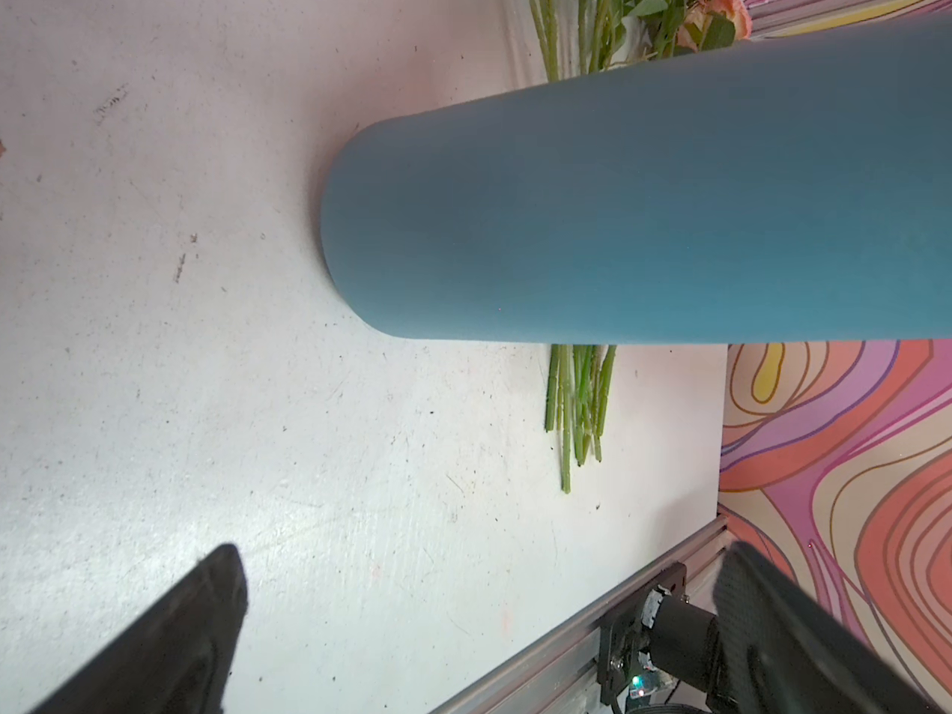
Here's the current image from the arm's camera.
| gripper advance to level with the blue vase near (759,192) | 5 cm. |
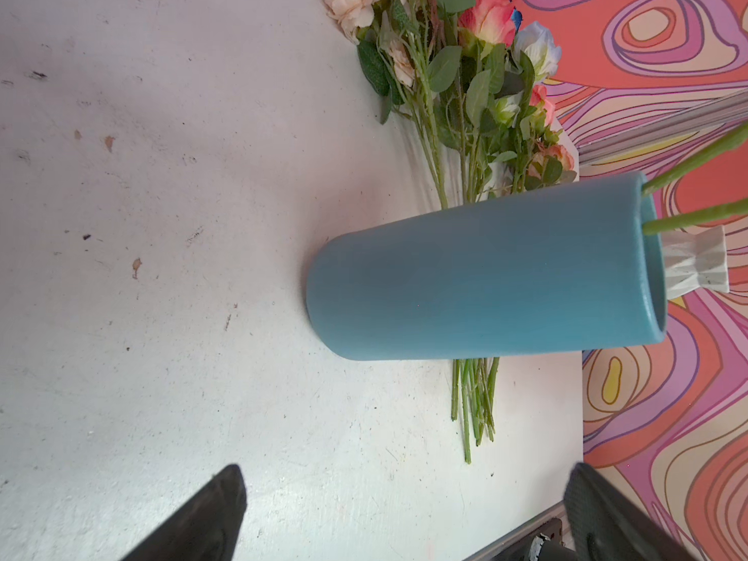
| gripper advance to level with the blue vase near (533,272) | 7 cm. |
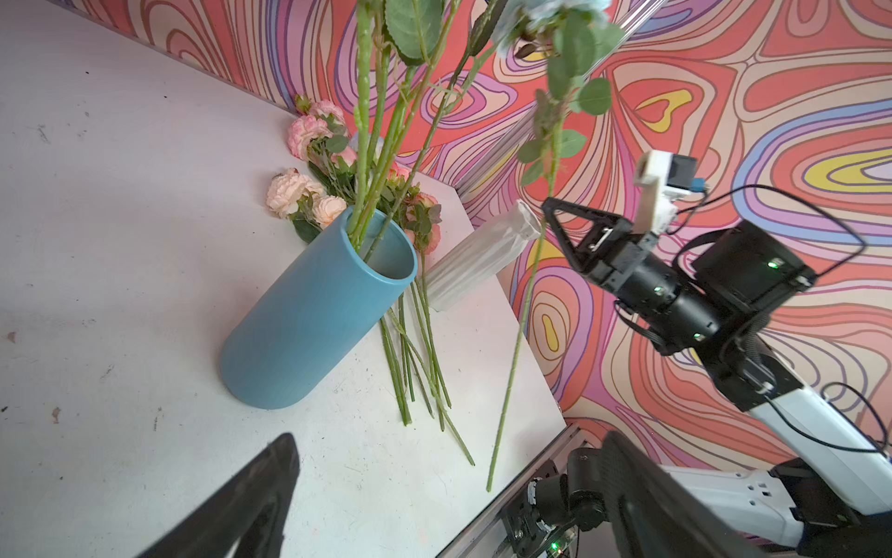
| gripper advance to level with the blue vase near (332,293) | 13 cm. |
